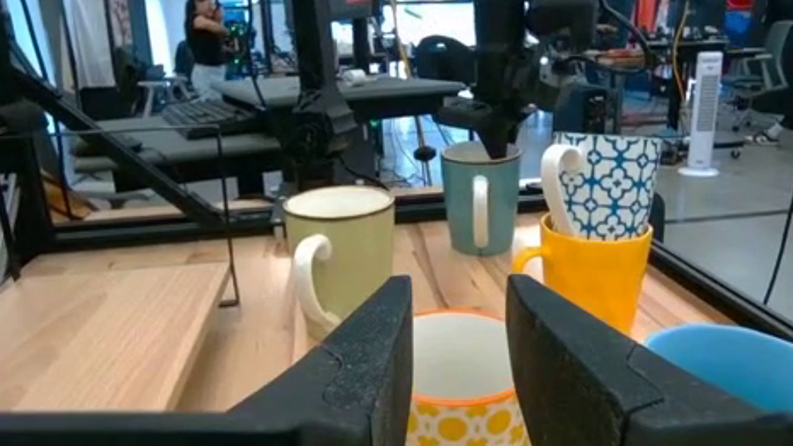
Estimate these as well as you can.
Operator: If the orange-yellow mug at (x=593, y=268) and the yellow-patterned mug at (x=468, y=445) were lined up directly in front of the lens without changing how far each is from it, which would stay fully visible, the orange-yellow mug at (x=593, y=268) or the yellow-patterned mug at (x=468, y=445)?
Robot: the yellow-patterned mug
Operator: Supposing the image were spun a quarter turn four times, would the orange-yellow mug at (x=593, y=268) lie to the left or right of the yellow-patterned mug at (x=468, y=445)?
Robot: right
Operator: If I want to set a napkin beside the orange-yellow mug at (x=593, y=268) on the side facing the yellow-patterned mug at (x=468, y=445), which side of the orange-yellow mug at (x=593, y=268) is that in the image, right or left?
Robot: left
